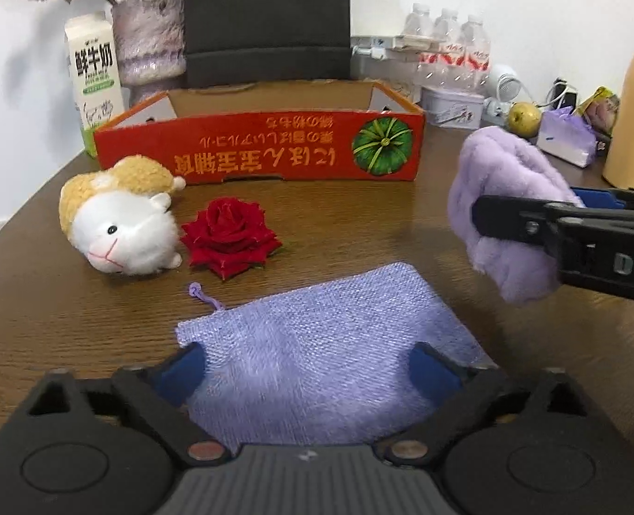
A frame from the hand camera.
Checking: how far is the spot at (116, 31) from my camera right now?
about 382 millimetres
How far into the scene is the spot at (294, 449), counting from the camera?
about 59 millimetres
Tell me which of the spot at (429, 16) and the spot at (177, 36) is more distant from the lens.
the spot at (429, 16)
